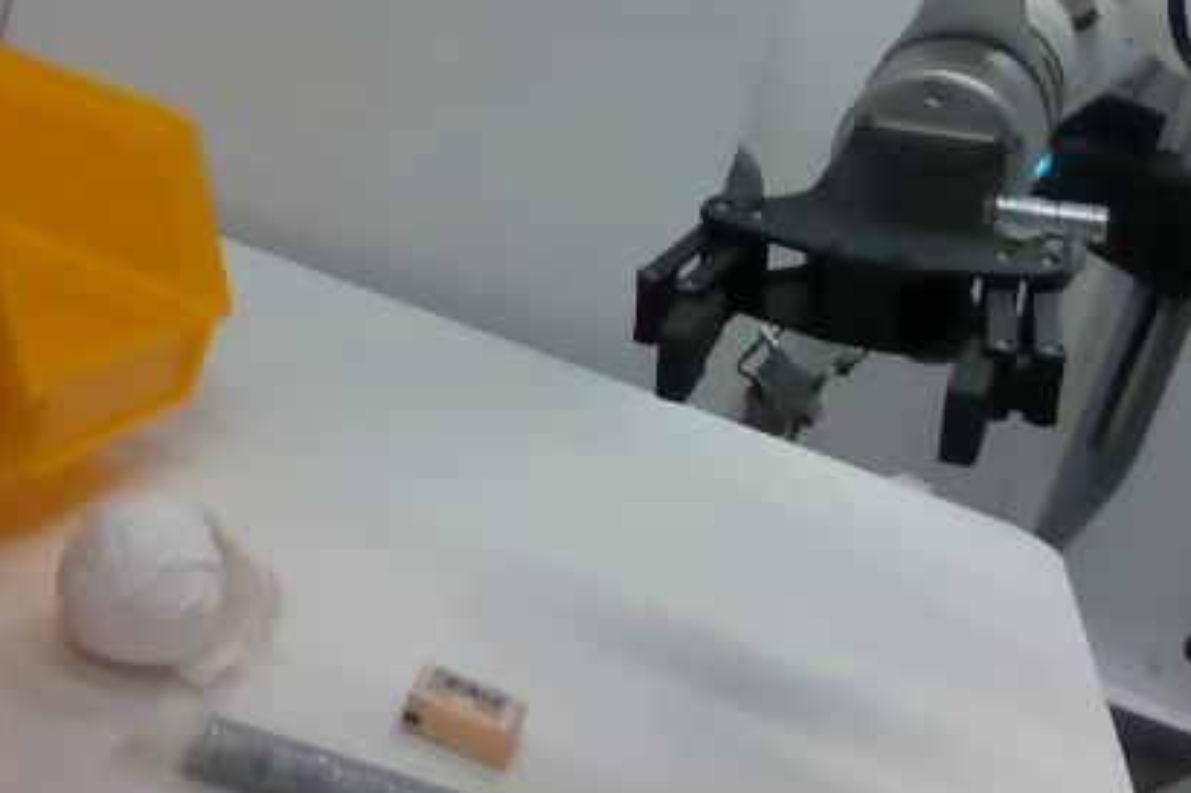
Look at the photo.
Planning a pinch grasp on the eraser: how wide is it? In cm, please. 1.9 cm
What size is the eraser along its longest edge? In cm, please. 3.2 cm
